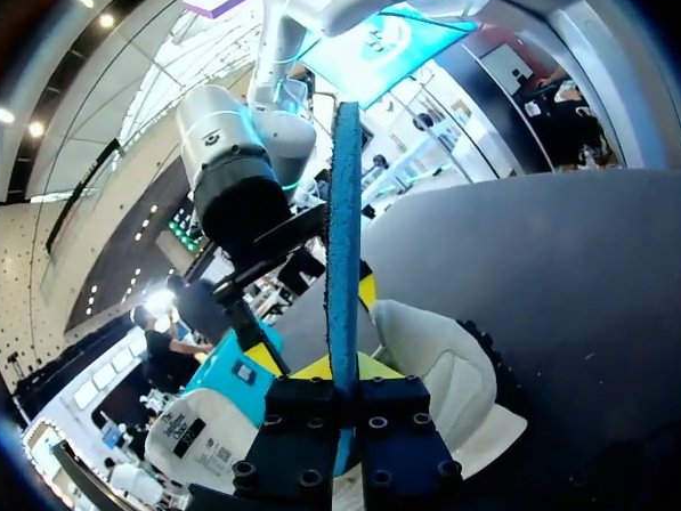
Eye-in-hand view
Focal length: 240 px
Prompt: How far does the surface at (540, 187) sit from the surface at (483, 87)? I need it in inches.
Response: ~63.1 inches

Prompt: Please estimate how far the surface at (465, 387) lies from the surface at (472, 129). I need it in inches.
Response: ~83.9 inches

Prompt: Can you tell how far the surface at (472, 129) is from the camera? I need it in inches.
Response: ~62.4 inches

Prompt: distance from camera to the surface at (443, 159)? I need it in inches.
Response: ~137.2 inches

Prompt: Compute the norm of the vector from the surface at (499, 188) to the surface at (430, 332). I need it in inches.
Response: ~14.8 inches

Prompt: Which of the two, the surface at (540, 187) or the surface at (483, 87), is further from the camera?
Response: the surface at (483, 87)

